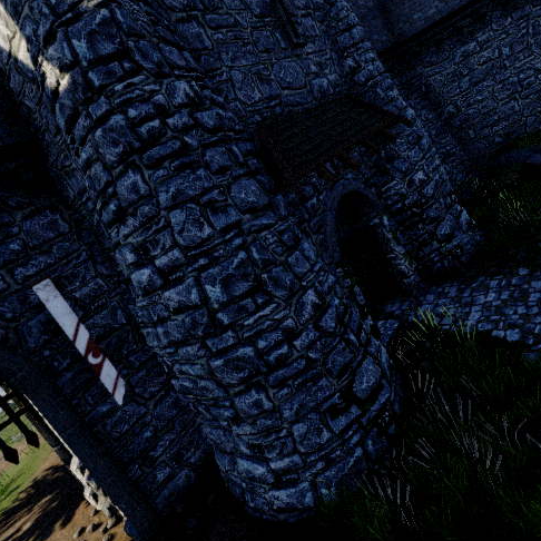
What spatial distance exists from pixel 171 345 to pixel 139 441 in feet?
9.91

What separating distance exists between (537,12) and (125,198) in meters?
19.9

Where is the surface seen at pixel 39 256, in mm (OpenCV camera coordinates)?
(-4789, -295, 7551)

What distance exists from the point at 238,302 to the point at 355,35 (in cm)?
1015

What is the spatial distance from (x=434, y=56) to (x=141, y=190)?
1701 centimetres

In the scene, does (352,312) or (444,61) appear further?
(444,61)

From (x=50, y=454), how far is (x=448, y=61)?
25593mm

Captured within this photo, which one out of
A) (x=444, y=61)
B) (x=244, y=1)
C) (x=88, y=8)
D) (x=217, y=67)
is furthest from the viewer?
(x=444, y=61)

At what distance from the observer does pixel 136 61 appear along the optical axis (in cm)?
552

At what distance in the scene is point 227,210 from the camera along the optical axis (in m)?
5.81

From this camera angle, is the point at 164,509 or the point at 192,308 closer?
the point at 192,308

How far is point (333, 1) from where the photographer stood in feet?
35.7

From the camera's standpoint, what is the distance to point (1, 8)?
5.86 metres

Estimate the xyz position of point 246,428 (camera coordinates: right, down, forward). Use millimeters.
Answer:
(-423, 2824, 6499)

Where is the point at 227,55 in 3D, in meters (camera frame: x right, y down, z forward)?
(-0.92, -4.66, 7.60)

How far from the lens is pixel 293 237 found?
6.78 meters

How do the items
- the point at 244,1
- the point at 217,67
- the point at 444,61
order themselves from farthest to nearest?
1. the point at 444,61
2. the point at 244,1
3. the point at 217,67

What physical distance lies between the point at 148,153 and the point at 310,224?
4125mm

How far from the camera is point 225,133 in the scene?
6.44m

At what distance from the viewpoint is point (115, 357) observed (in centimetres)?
821

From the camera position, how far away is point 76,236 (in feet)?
26.5

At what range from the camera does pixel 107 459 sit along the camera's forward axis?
7.60 m

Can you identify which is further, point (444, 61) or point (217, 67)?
point (444, 61)
